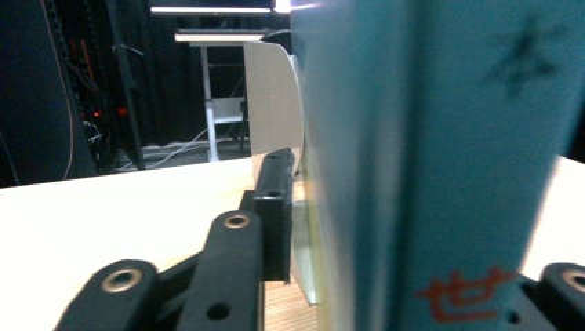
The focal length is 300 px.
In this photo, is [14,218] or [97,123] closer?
[14,218]

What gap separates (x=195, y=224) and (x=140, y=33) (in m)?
1.813

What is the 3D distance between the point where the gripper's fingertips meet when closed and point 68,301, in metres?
0.221

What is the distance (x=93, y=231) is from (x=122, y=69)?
1168 millimetres

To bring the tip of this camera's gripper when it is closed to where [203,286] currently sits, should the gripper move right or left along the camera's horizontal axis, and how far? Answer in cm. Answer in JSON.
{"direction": "left", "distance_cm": 2.7}

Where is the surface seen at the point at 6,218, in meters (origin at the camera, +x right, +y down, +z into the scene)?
(-0.296, 0.054, 0.307)

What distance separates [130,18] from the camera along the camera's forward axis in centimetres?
167.0

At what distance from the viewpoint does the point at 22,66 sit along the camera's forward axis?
39.85 inches

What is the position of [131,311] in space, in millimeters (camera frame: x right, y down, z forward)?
(-29, 26, 53)

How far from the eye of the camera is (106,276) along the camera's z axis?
61 millimetres

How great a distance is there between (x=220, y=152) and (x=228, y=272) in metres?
2.050

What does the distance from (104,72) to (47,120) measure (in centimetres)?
67.0

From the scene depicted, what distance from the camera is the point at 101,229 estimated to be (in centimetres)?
29.2

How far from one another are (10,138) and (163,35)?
99.1 cm

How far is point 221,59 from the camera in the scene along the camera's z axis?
178.2cm

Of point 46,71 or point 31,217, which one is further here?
point 46,71

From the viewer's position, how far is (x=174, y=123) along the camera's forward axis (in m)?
1.990

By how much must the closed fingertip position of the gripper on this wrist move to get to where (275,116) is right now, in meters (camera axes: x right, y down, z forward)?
(-0.022, -0.042, 0.097)

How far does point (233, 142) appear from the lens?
2148 mm

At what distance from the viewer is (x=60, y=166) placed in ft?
3.841

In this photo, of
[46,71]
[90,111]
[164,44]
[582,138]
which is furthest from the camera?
[164,44]

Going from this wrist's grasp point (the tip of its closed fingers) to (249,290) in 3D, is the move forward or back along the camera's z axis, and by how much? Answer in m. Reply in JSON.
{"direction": "back", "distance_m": 0.057}

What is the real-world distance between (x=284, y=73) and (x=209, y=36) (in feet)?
4.297

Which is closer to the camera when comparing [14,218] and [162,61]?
[14,218]

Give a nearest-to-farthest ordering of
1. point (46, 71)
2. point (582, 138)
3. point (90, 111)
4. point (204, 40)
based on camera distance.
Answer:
1. point (582, 138)
2. point (46, 71)
3. point (204, 40)
4. point (90, 111)

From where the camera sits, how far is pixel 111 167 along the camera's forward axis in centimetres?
159.2

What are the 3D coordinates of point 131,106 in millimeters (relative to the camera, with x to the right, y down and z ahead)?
(-709, -260, 1313)
